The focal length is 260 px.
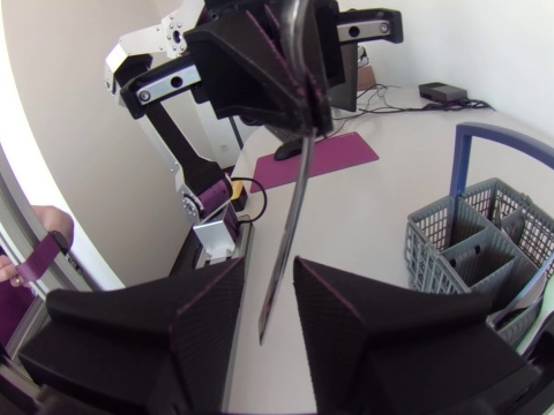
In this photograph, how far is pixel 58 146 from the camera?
93.6 cm

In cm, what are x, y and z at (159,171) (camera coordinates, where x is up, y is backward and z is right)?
(25.4, -173.6, -83.8)

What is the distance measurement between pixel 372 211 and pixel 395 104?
0.775 meters

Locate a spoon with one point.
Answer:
[553, 297]

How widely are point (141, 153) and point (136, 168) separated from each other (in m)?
0.119

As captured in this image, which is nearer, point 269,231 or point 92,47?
point 269,231

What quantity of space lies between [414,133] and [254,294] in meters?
0.655

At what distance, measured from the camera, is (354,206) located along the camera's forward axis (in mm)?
502

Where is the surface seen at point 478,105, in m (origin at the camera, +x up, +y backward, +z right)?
(0.367, -0.708, 0.754)

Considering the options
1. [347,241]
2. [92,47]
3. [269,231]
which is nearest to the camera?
[347,241]

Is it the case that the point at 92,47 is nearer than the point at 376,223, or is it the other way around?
the point at 376,223

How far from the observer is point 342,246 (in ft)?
1.388

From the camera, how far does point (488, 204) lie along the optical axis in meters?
0.256

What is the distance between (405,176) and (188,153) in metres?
0.447

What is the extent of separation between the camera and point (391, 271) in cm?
34.4

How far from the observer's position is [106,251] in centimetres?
118.1

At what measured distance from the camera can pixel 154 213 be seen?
1.634 m

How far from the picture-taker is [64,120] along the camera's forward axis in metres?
0.969
